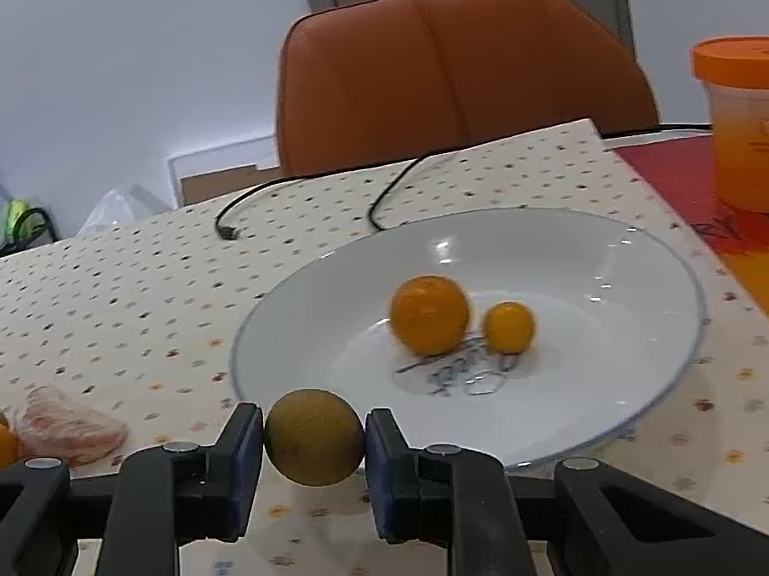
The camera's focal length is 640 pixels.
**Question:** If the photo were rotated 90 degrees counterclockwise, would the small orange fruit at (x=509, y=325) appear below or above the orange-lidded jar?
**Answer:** below

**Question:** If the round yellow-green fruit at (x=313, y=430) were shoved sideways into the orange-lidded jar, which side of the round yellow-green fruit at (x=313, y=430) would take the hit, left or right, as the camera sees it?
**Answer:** right

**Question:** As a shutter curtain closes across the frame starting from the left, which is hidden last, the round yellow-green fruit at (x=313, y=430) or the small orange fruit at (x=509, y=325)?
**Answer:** the small orange fruit

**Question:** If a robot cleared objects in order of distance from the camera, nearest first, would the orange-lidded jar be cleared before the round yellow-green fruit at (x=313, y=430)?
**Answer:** no

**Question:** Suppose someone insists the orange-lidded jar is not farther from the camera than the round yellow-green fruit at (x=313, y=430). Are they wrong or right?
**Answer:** wrong

